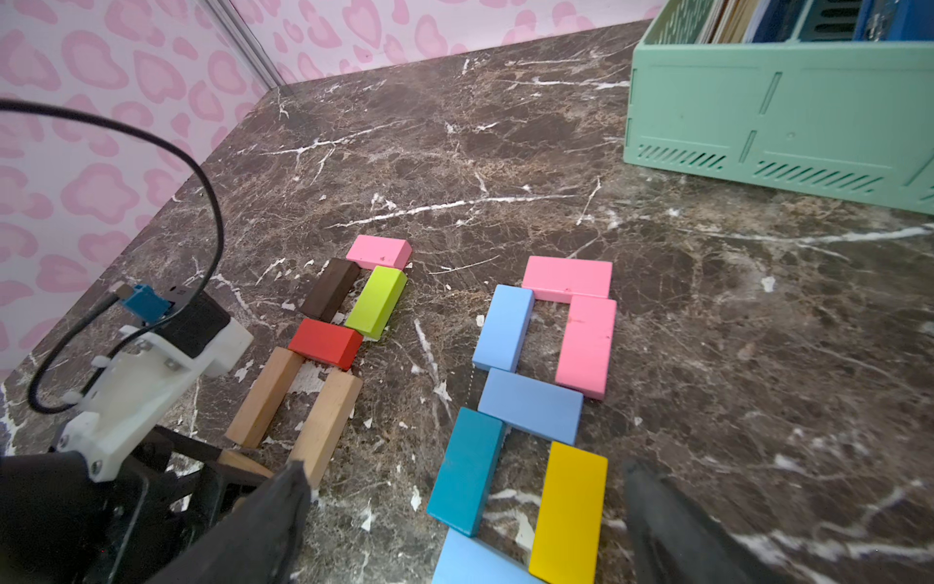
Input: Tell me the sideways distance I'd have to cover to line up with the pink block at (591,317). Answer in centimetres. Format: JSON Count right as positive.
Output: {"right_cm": 8.4}
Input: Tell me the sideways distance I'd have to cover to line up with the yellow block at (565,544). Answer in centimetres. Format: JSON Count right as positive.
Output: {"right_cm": 5.1}
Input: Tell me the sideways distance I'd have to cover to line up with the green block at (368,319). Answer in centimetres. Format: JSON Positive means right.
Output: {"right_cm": -8.3}
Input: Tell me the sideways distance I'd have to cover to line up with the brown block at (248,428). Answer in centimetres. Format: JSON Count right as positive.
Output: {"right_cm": -17.4}
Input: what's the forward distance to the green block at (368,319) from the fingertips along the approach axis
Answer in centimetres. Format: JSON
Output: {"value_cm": 17.7}
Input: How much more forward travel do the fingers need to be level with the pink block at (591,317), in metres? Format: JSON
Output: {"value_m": 0.127}
